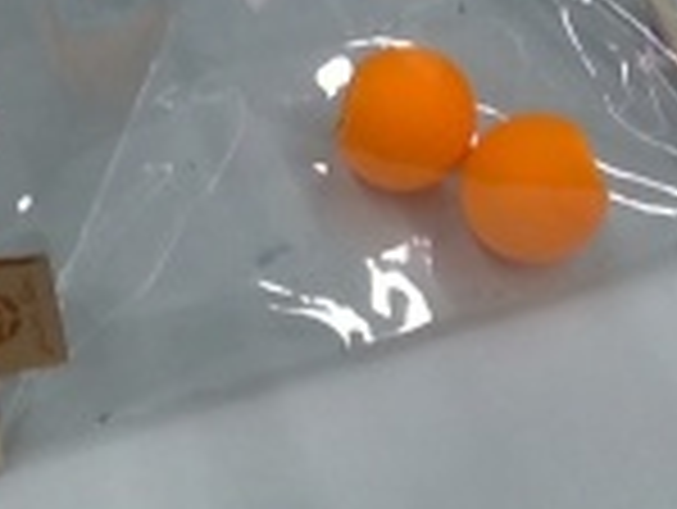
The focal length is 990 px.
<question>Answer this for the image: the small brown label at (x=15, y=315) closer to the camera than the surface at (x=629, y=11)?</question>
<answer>yep</answer>
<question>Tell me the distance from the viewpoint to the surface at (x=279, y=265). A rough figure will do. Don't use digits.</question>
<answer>twenty-seven centimetres</answer>
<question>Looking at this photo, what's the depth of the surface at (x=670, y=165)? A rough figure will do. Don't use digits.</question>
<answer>thirty-one centimetres</answer>
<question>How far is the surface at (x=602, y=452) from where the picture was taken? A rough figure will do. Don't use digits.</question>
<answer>twenty-six centimetres</answer>
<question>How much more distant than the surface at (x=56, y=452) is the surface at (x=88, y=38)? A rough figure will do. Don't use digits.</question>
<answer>six centimetres</answer>
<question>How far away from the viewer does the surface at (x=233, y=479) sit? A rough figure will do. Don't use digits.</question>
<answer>twenty-four centimetres</answer>
